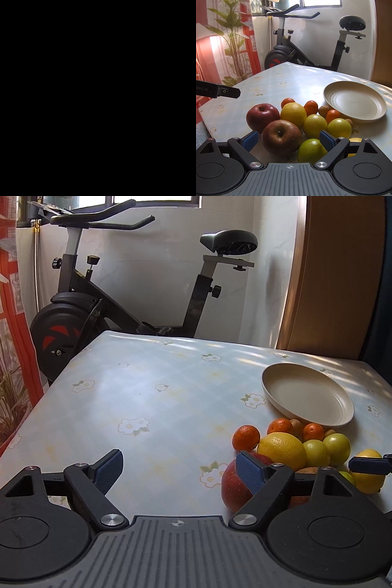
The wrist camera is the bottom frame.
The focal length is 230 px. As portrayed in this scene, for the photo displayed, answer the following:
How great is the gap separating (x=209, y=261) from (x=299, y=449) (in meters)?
0.794

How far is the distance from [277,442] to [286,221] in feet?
2.437

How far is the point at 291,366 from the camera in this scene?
46.6cm

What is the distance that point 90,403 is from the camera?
0.342 m

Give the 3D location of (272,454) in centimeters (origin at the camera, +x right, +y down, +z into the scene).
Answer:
(8.6, 6.7, 23.5)

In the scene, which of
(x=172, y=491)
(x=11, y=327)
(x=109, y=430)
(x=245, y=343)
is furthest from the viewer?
(x=245, y=343)

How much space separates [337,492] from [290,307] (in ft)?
2.096

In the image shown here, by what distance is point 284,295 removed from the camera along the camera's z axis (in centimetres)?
65.2

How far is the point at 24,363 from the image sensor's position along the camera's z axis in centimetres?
61.5

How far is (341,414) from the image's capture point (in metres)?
0.365

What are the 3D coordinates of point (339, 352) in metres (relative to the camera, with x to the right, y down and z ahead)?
(0.494, -0.138, 0.653)

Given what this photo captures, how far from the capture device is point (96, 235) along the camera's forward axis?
2.925 feet

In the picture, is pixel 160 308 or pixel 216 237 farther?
pixel 160 308

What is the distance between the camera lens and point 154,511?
212mm

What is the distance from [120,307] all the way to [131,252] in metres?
0.375

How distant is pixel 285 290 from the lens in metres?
0.644

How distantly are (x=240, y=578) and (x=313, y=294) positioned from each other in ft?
2.268

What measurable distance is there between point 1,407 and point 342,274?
1.112 metres

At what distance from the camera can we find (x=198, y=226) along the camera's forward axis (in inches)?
35.76

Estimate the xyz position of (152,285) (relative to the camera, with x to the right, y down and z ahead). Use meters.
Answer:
(-0.221, -0.564, 1.085)

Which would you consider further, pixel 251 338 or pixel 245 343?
pixel 245 343

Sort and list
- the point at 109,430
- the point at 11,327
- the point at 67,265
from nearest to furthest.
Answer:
the point at 109,430 → the point at 11,327 → the point at 67,265

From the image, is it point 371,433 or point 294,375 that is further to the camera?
point 294,375
